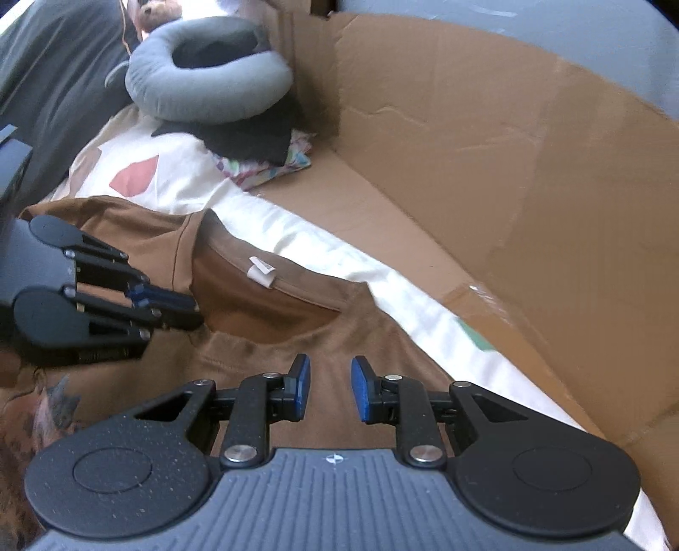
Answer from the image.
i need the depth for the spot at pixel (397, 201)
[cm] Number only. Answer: 36.7
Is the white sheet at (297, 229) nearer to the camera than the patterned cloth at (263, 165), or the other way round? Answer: white sheet
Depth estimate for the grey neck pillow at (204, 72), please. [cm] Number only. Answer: 32.3
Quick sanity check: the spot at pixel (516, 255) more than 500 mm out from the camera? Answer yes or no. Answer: no
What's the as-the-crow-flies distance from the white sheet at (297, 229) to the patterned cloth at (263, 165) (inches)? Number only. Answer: 5.9
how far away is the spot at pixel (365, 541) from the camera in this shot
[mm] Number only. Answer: 35
